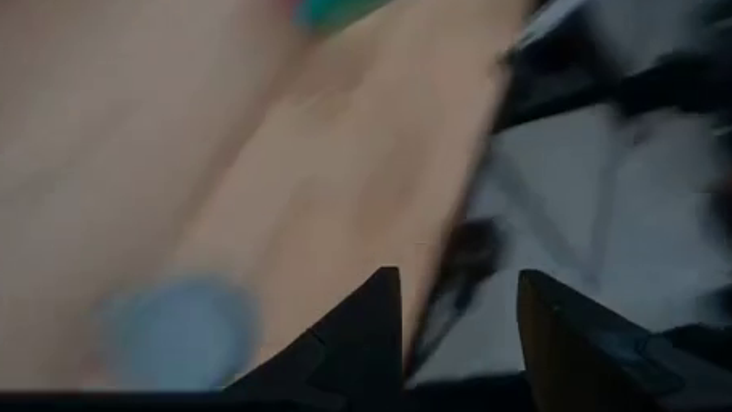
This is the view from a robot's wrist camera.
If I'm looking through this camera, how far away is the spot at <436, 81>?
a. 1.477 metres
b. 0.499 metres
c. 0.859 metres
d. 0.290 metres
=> b. 0.499 metres
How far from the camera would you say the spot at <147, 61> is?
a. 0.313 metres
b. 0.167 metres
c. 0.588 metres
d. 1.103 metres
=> a. 0.313 metres
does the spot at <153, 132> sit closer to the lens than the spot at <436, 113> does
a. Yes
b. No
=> a. Yes
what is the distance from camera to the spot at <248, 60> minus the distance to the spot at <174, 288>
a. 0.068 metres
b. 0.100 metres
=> b. 0.100 metres
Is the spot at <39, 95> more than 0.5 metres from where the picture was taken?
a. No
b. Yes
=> a. No
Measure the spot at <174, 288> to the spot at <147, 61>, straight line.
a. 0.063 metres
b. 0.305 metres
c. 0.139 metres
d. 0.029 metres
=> c. 0.139 metres
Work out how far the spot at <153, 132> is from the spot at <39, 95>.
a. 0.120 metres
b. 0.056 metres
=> b. 0.056 metres
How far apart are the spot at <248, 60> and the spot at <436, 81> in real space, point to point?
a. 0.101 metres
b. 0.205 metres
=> b. 0.205 metres
